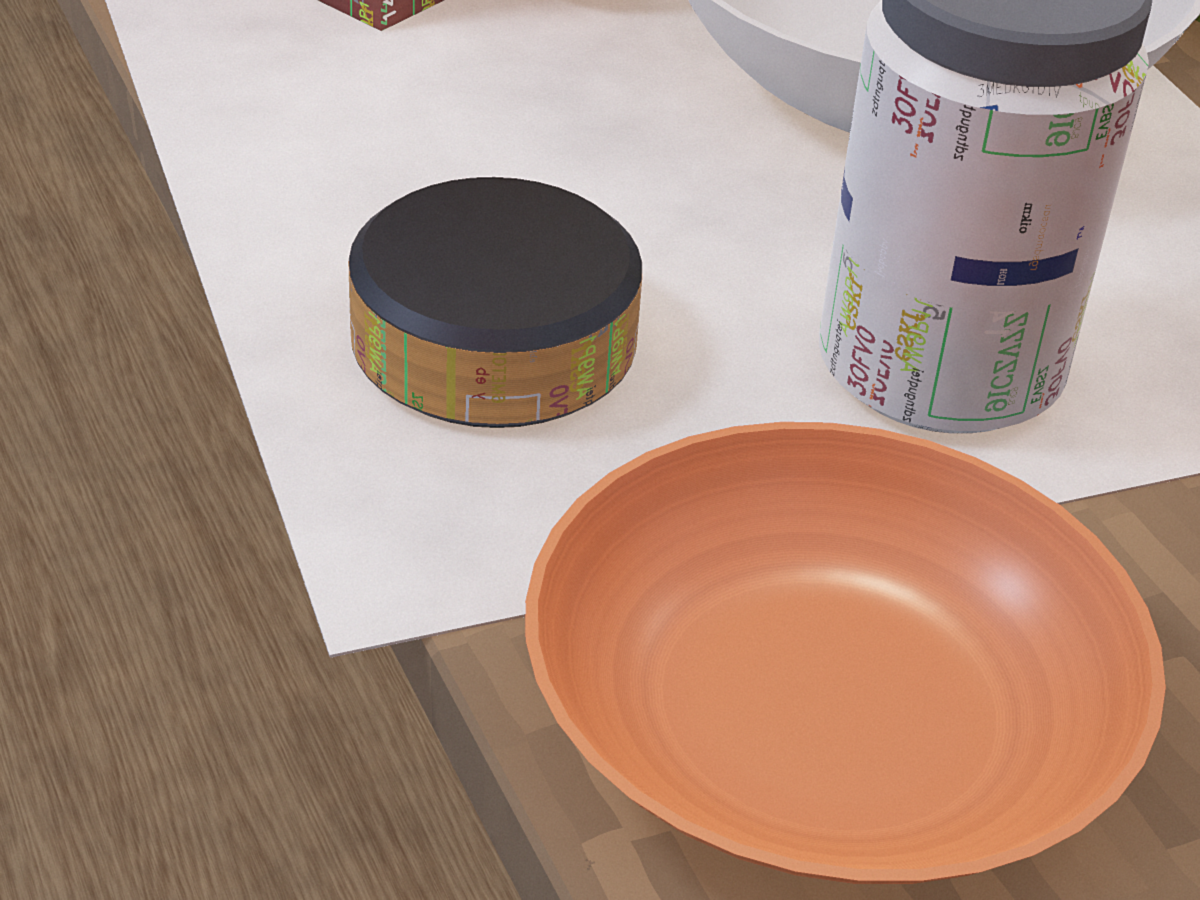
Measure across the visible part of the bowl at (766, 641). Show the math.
Physical size ≈ 15.0 cm
Edge pixels: (525, 607), (1163, 698)
Size in the image = √((1163 − 525)² + (698 − 607)²) = 644 px
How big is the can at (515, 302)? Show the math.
Physical size ≈ 8.2 cm
Edge pixels: (349, 302), (639, 302)
Size in the image = 639 − 349 = 290 px
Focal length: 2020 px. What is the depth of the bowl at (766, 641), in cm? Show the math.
Depth = focal length × physical size / size in the image = 2020 × 15.0 / 644 = 47.0 cm
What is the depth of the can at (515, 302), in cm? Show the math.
Depth = focal length × physical size / size in the image = 2020 × 8.2 / 290 = 57.1 cm
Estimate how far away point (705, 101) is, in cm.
72.1
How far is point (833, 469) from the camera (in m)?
0.536
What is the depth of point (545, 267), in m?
0.576
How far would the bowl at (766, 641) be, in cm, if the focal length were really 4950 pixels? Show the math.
Depth = focal length × physical size / size in the image = 4950 × 15.0 / 644 = 115.3 cm
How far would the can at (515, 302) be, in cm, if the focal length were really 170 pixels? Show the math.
Depth = focal length × physical size / size in the image = 170 × 8.2 / 290 = 4.8 cm
